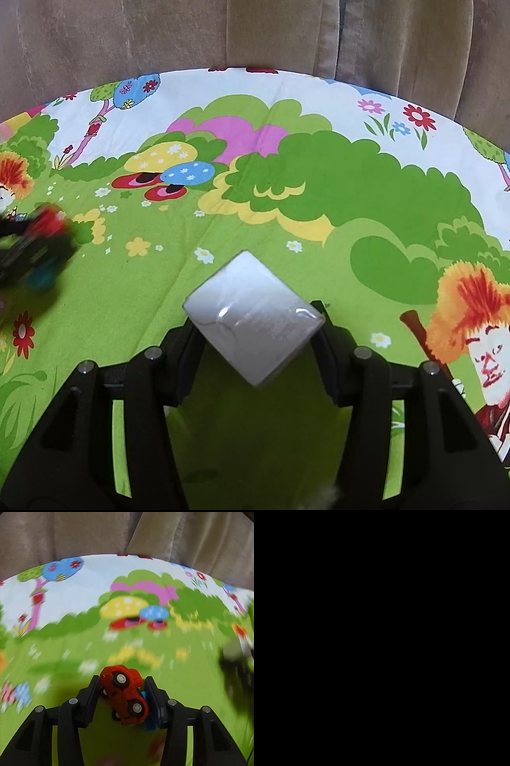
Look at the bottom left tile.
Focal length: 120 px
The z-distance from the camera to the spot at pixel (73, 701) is 3 inches.
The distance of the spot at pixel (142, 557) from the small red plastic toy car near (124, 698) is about 12 inches.
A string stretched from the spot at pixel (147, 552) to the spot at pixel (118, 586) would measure 6 inches.
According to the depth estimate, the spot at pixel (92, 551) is 9 inches from the camera.
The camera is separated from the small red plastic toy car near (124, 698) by 3 inches.
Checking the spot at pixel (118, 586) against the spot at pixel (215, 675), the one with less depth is the spot at pixel (215, 675).
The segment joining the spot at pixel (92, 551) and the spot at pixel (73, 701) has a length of 12 inches.
